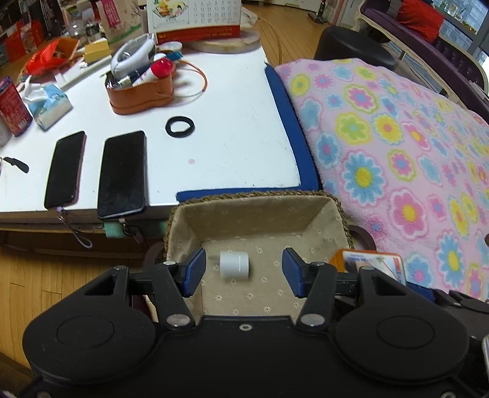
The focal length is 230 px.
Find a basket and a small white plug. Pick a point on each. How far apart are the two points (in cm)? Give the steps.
Basket: at (339, 220), depth ~ 29.2 cm
Small white plug: at (234, 264), depth ~ 31.6 cm
Offset in the image plane ~ 15.7 cm
Depth offset = 31.6 - 29.2 = 2.4 cm
Distance = sqrt(offset in the image plane**2 + depth offset**2) = sqrt(15.7**2 + 2.4**2) = 15.9 cm
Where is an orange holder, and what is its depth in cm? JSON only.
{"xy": [142, 90], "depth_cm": 35.7}
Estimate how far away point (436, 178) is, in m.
0.265
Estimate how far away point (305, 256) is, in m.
0.351
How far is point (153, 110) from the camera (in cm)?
39.6
